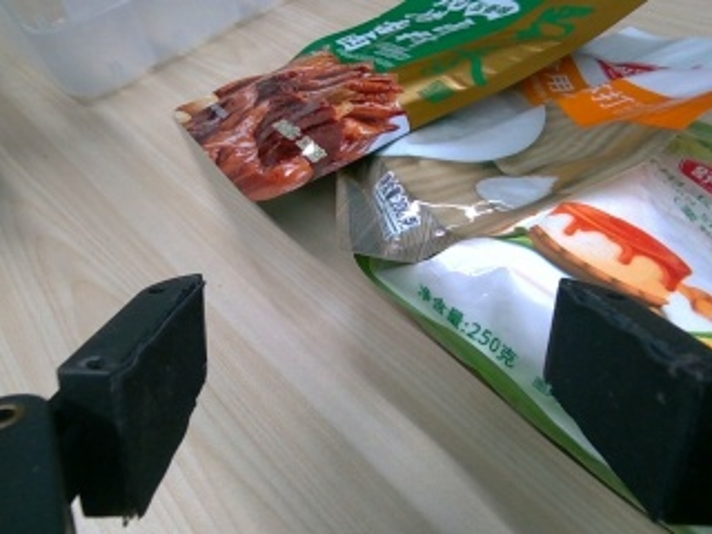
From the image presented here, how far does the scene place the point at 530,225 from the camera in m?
0.154

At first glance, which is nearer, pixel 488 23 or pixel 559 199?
pixel 559 199

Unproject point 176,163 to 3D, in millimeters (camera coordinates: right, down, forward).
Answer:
(-101, -58, 267)

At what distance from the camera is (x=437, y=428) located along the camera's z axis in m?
0.167

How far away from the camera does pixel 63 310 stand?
207 mm

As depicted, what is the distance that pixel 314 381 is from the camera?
18.0 cm

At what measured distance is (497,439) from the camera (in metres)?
0.164

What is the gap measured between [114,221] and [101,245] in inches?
0.66

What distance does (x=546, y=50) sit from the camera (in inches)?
9.38

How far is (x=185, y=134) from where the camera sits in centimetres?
28.4

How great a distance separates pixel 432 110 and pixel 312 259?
0.084 meters

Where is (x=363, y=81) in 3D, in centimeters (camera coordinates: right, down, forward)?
(0.4, -9.4, 24.4)

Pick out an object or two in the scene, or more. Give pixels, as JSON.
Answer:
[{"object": "clear plastic container", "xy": [112, 34]}]

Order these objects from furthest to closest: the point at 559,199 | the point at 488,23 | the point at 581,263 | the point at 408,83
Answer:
the point at 488,23, the point at 408,83, the point at 559,199, the point at 581,263

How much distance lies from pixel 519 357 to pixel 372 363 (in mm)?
62

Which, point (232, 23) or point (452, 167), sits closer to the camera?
point (452, 167)

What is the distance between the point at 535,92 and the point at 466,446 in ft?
0.571

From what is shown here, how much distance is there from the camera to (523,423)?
0.546 ft
